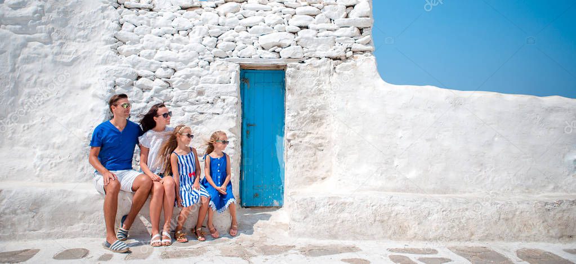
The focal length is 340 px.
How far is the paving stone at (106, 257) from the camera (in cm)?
276.6
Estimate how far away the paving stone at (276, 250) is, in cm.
305.9
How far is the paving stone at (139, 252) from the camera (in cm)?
286.3
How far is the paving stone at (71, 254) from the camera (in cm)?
285.0
